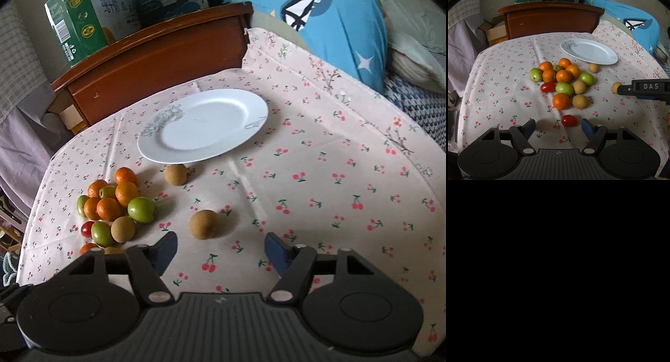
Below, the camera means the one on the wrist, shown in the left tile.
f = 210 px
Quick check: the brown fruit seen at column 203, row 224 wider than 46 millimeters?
nope
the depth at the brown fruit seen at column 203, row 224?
18.1 centimeters
